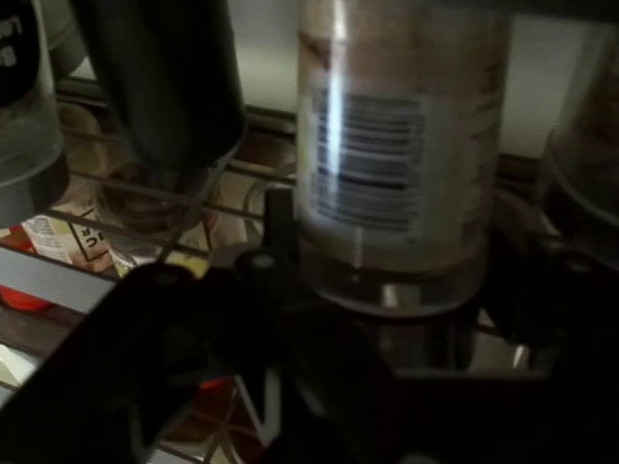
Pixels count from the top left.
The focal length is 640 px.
With the gripper opened to 1.9 inches, will the pale barcode label near [364, 194] fit between the fingers?
Yes.

